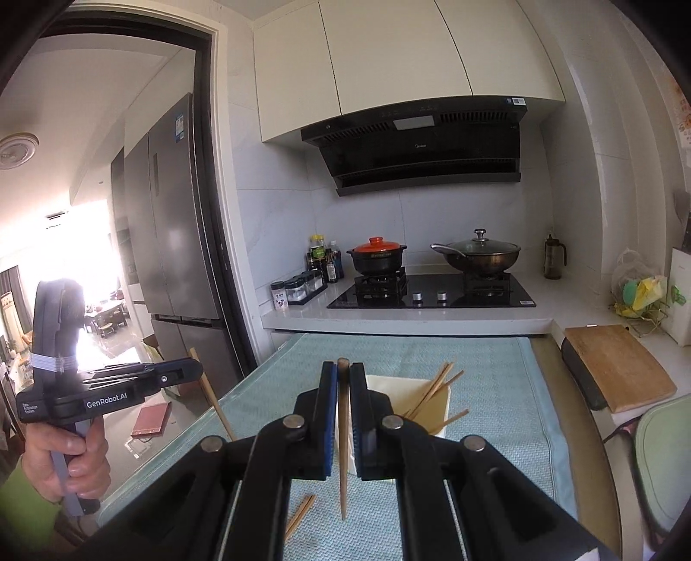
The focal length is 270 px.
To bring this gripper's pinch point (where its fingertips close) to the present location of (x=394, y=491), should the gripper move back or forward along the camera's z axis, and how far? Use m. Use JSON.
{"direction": "forward", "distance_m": 0.192}

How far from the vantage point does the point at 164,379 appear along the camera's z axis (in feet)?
0.56

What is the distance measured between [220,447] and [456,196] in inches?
50.31

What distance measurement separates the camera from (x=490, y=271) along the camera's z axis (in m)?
0.81

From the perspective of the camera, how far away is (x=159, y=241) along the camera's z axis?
1.08m

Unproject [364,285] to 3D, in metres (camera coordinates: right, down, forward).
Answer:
(0.092, -0.051, 1.057)

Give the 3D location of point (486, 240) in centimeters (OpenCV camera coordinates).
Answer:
(53.6, -21.6, 86.3)

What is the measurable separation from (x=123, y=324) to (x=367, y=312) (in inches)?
212.27

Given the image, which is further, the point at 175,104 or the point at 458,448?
the point at 175,104

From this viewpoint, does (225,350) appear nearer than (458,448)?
No

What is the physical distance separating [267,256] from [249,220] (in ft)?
0.55

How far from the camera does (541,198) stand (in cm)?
90.7

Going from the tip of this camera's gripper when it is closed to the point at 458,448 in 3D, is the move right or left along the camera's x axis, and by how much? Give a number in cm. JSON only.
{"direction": "right", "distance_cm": 3.4}

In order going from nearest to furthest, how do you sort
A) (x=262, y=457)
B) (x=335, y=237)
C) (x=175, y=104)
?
(x=262, y=457) < (x=175, y=104) < (x=335, y=237)

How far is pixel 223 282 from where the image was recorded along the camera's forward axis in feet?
3.04

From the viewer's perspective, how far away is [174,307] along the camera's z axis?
46.41 inches

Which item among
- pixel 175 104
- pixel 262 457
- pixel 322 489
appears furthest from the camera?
pixel 175 104

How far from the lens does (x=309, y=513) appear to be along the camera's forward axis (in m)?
0.29

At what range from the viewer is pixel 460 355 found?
635 millimetres

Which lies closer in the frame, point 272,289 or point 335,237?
point 272,289

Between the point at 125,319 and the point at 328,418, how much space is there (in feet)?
19.05

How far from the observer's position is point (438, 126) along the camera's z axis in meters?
0.83

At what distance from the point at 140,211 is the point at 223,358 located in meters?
0.95

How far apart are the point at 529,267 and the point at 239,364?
1402mm

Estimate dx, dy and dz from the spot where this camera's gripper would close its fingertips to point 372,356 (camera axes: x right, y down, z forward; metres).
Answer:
(0.084, 0.121, 0.585)

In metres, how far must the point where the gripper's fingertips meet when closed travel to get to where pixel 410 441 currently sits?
0.06

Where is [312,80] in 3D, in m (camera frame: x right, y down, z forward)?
(-0.113, -0.869, 0.787)
